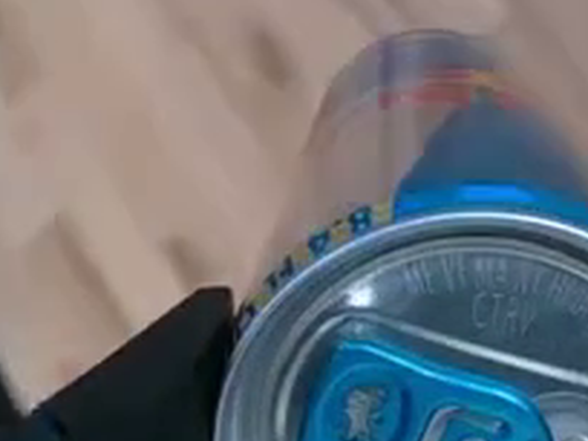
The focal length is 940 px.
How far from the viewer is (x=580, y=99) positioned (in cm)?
40.5

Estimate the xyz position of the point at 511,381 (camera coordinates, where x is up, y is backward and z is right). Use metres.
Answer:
(-0.015, -0.088, 0.021)

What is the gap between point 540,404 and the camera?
0.287 ft

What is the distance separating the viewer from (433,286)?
87mm

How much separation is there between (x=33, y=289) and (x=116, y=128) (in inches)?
4.34

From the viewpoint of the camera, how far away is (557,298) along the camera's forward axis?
8.6 cm

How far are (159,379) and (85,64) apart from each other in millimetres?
476

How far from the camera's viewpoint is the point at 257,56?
48.2cm

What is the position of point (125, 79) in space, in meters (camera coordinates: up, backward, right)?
(0.078, -0.522, -0.091)

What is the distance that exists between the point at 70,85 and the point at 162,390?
48.4 centimetres

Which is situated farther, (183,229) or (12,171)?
(12,171)

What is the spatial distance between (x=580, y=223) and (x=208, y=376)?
0.037 metres

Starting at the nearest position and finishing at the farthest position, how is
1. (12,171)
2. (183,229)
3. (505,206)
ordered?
(505,206)
(183,229)
(12,171)

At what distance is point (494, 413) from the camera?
86mm

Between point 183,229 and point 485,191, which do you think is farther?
point 183,229

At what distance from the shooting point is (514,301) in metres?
0.086

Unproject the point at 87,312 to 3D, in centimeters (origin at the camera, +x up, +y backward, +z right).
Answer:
(-5.1, -54.4, -11.4)

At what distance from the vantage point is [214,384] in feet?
0.291

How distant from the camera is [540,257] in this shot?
86 mm

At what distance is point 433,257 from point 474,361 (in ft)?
0.036

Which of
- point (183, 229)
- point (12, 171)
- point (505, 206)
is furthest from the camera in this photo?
point (12, 171)
